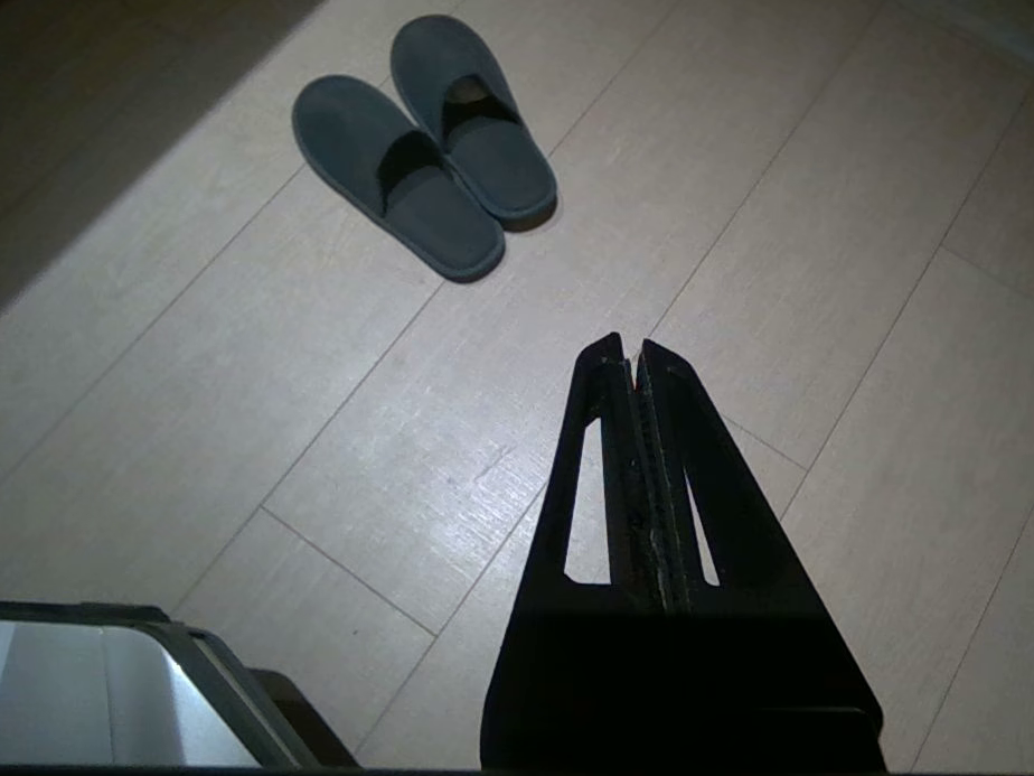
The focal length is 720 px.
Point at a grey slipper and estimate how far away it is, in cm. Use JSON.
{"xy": [372, 153], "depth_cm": 68.9}
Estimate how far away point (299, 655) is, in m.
0.611
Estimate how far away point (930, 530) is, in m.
0.681
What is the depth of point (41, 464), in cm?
64.3
